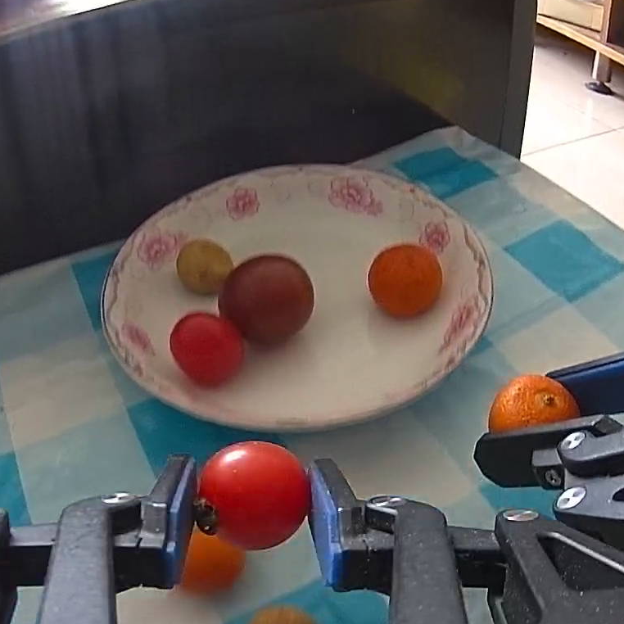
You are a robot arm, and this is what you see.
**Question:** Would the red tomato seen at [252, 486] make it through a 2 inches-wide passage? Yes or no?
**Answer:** yes

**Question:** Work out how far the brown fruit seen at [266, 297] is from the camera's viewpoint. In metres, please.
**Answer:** 0.260 metres

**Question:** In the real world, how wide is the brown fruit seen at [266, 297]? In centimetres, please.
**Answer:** 3.9 centimetres

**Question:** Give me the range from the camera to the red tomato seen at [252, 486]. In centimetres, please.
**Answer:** 13.3 centimetres

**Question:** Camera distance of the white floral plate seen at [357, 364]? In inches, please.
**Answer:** 10.5 inches

